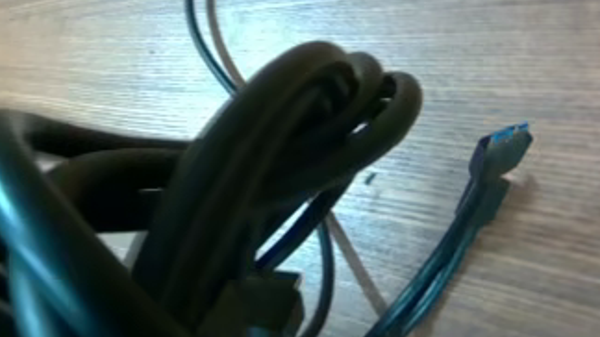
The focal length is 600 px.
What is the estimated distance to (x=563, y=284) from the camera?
24.5cm

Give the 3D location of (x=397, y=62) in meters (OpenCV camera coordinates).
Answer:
(0.044, -0.050, 0.292)

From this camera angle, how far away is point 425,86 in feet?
0.931

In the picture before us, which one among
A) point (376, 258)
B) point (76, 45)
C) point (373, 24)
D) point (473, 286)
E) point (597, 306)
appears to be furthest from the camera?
point (76, 45)

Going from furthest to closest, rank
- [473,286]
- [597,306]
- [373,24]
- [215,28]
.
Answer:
[215,28]
[373,24]
[473,286]
[597,306]

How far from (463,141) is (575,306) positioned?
0.074 m

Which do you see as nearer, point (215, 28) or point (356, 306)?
point (356, 306)

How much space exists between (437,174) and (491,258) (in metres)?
0.040

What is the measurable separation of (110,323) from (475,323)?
0.720ft

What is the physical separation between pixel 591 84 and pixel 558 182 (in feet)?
0.130

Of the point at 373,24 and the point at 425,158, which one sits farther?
the point at 373,24

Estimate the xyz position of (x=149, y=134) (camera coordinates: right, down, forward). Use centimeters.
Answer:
(-9.3, -2.1, 36.2)

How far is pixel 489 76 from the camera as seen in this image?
0.271 metres

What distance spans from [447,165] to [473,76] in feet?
0.131

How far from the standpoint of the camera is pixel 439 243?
0.879ft

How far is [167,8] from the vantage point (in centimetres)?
37.5

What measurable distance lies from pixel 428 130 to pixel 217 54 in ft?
0.438

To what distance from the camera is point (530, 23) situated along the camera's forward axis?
267 millimetres

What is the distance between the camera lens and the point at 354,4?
1.013 feet

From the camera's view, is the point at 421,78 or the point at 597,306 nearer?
the point at 597,306

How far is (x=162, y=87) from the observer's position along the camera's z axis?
364 mm

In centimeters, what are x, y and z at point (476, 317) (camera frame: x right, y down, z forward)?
(6.7, 5.8, 25.7)

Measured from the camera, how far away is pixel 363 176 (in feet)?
0.950
